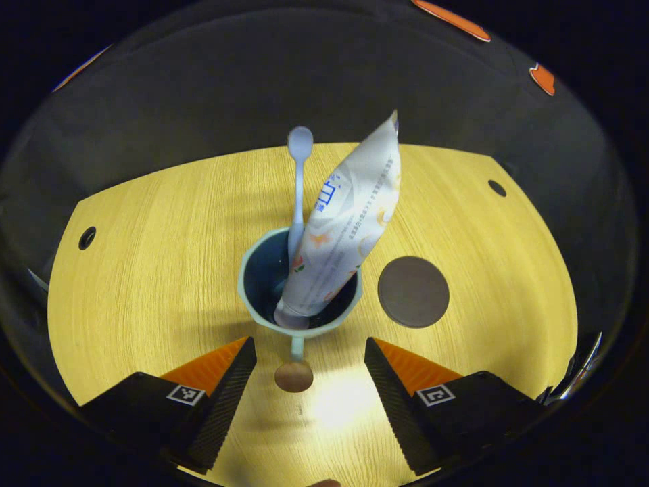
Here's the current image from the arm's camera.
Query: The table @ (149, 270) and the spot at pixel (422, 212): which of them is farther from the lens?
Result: The spot at pixel (422, 212).
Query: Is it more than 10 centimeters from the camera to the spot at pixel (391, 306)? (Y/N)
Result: Y.
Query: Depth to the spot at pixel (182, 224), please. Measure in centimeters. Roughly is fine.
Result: 28 centimeters.
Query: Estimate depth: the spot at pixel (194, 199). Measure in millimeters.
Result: 311 millimeters.
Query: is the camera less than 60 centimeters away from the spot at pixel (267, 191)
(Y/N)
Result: Y.
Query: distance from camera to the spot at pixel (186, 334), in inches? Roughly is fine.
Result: 8 inches.
